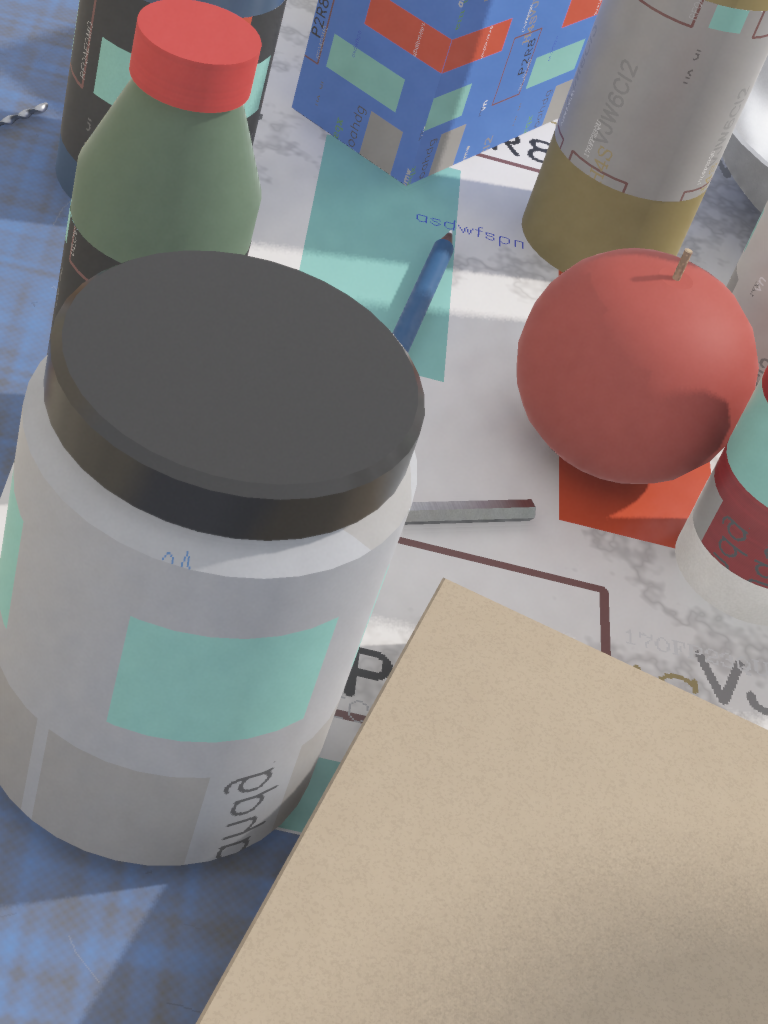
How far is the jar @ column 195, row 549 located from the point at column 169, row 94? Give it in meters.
0.132 m
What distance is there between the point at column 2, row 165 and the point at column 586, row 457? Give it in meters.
0.231 m
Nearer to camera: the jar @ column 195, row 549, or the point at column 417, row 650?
The jar @ column 195, row 549
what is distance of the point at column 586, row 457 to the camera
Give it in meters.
0.514 m
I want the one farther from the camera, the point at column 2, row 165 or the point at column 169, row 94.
The point at column 2, row 165
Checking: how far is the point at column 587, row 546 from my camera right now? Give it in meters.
0.515 m
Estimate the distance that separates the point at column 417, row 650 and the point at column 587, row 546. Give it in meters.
0.107 m
